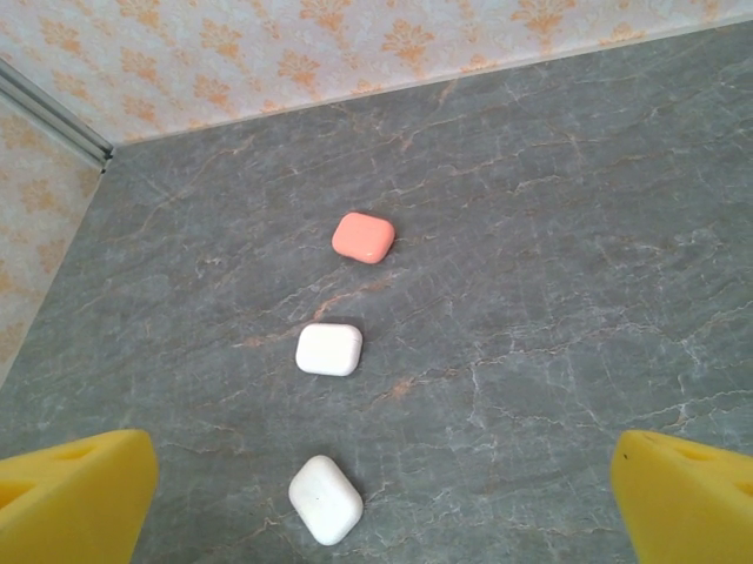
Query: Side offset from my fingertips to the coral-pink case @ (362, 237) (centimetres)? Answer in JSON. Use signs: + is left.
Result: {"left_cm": 1.8}
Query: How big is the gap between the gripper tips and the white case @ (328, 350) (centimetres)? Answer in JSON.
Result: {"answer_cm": 30.5}
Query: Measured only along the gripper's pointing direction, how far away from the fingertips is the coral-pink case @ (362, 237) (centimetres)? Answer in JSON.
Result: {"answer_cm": 33.6}
